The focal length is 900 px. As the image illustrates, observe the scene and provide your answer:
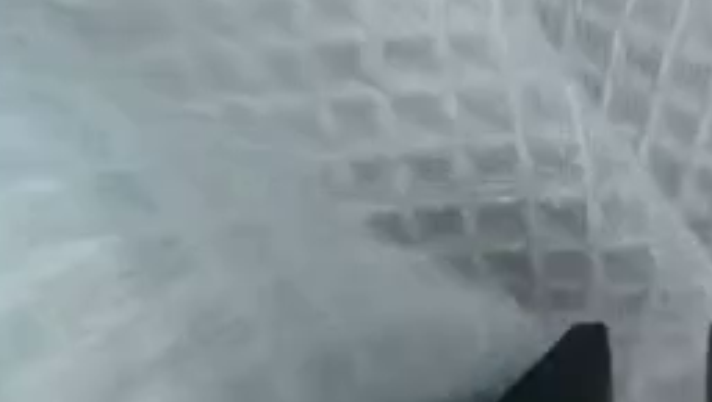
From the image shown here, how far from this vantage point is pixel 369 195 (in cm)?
12.4

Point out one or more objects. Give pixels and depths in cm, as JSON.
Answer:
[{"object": "pale grey waffle-weave cloth", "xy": [588, 162], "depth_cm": 11.4}]

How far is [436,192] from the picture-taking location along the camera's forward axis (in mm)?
121

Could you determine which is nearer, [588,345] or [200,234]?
[588,345]

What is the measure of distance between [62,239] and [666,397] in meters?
0.084

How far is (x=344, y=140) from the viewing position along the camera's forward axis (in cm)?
12.2

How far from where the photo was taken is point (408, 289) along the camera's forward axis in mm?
124

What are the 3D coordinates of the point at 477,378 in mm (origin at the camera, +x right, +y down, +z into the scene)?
(17, 24, 122)

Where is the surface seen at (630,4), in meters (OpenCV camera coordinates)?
(0.036, -0.026, 0.113)

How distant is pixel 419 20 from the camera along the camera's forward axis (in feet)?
0.380

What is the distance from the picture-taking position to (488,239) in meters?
0.121

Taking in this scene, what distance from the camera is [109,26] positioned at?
127mm

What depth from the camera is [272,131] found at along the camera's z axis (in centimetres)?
12.5

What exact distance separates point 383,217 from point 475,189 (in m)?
0.013

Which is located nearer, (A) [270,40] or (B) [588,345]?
(B) [588,345]
